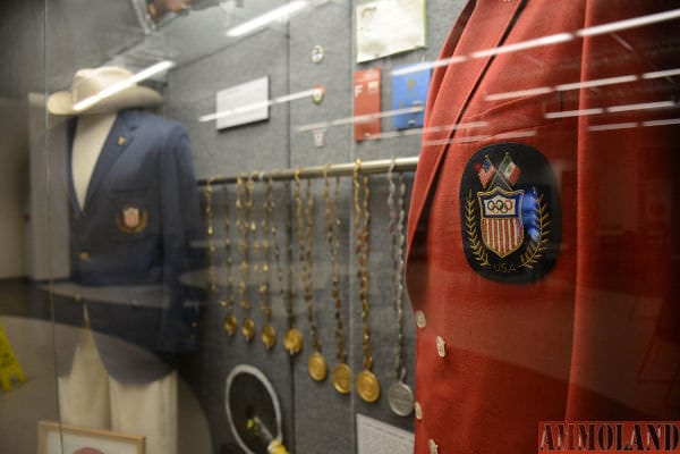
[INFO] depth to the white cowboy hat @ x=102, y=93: 1418 millimetres
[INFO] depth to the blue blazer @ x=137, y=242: 1411 millimetres
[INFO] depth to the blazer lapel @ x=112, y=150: 1414 millimetres
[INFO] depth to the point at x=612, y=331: 797 millimetres
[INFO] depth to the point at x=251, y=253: 1485 millimetres
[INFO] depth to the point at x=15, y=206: 1564 millimetres
